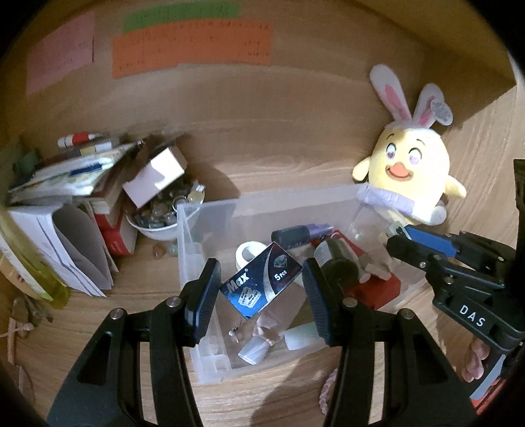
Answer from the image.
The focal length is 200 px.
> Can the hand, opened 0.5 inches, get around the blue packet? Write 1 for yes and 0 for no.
0
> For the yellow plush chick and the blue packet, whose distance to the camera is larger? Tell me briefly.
the yellow plush chick
